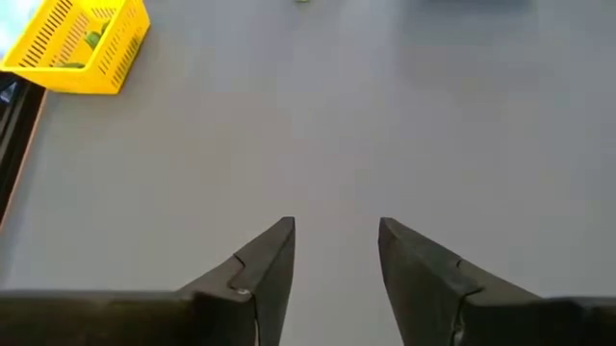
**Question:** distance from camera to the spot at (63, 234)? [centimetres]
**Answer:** 30.7

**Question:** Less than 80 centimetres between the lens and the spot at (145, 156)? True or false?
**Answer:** true

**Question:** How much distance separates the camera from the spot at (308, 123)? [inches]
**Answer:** 12.9

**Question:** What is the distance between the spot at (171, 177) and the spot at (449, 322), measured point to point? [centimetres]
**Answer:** 31.0

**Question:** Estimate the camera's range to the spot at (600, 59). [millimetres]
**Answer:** 319

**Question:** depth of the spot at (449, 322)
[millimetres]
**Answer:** 62

